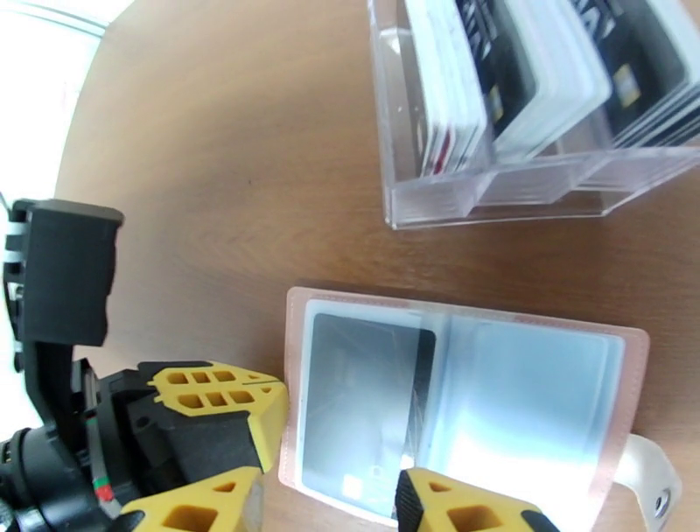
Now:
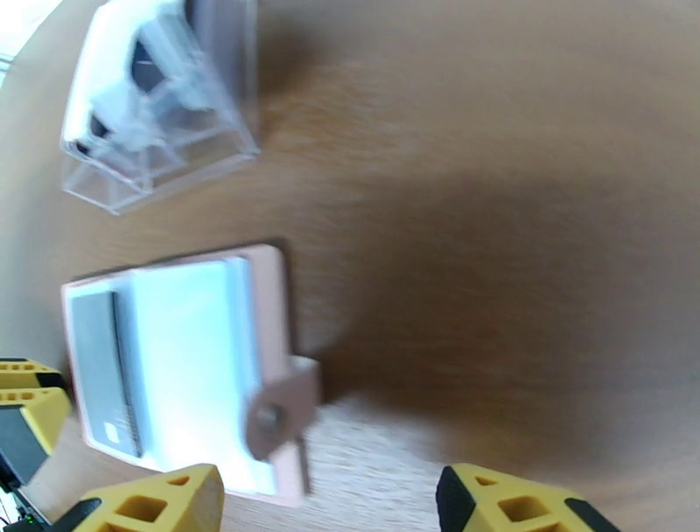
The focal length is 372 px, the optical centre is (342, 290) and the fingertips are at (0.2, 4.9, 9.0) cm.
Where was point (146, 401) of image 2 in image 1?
[438, 460]
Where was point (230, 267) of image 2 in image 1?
[612, 345]
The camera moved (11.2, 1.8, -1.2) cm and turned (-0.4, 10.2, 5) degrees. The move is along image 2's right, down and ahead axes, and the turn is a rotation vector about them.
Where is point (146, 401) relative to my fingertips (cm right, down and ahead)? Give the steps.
In image 1: (438, 460)
Lens distortion: too large to triangulate
Depth by eye ≈ 16.0 cm
Right of the camera ≈ -9.9 cm
Down from the camera ≈ 5.6 cm
Offset = (right, down, depth) - fingertips = (-9.9, 5.6, 16.0) - (0.2, 4.9, 9.0) = (-10.1, 0.7, 7.0) cm
Between the fingers? no
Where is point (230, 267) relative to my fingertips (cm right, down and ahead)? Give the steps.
In image 1: (612, 345)
Lens distortion: too large to triangulate
Depth by eye ≈ 13.9 cm
Right of the camera = (x - centre x) * depth / focal length = (230 - 342) * 13.9 / 372 = -4.2 cm
Down from the camera = (y - centre y) * depth / focal length = (267 - 290) * 13.9 / 372 = -0.9 cm
Offset = (right, down, depth) - fingertips = (-4.2, -0.9, 13.9) - (0.2, 4.9, 9.0) = (-4.4, -5.8, 4.9) cm
Between the fingers? no
